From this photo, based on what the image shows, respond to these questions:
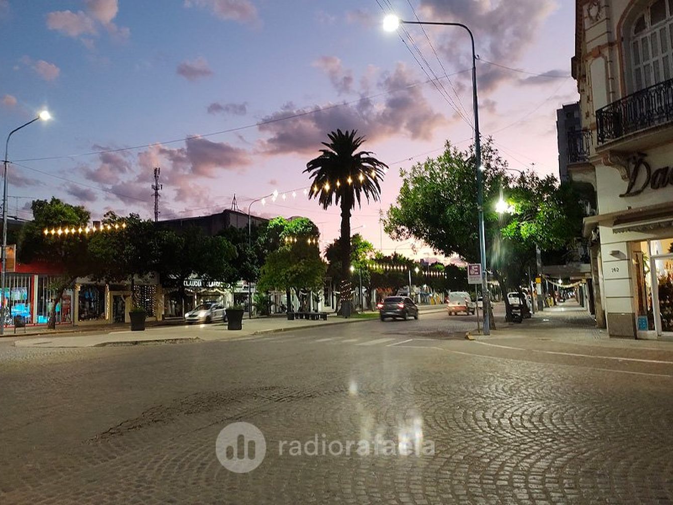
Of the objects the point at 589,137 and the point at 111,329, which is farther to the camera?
the point at 111,329

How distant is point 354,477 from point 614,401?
5.26 m

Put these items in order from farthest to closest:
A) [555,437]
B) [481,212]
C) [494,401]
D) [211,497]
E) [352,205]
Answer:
1. [352,205]
2. [481,212]
3. [494,401]
4. [555,437]
5. [211,497]

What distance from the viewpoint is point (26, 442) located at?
6.09m

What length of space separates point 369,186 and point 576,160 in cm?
2164

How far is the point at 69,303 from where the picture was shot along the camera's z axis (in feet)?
122

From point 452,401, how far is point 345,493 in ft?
13.5

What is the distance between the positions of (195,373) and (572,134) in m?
17.6

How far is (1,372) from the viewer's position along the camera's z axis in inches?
470

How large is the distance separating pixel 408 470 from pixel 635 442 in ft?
8.98

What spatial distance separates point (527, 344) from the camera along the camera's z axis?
17817 mm

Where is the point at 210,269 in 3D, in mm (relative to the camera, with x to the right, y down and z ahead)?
(-10018, 1336, 41447)

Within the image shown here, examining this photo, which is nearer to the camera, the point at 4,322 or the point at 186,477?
the point at 186,477

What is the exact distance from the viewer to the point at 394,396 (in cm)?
858

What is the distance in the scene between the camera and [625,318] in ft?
58.1

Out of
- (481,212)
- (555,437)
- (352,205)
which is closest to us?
(555,437)

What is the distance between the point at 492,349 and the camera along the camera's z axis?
54.7 ft

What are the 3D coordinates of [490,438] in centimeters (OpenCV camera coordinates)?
(179, 216, 615)

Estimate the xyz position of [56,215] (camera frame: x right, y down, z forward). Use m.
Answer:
(-17.88, -2.37, 33.12)

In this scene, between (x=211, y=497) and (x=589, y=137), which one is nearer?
(x=211, y=497)

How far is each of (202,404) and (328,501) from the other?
428 centimetres

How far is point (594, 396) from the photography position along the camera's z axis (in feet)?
28.1

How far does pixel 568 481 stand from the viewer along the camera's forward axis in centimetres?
472
